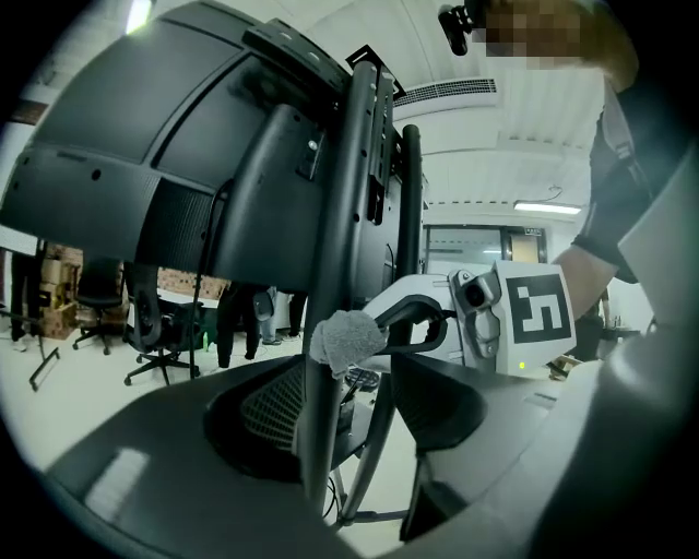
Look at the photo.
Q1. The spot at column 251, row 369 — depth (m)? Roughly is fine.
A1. 0.06 meters.

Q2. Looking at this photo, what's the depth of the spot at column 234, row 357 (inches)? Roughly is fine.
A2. Looks like 62 inches.

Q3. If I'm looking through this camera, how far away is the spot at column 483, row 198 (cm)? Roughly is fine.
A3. Depth: 243 centimeters.

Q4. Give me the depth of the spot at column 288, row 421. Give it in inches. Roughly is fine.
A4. 3 inches or so.

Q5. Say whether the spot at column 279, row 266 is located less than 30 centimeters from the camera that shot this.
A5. Yes.

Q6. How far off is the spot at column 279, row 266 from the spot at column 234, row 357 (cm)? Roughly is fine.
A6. Looks like 207 centimeters.

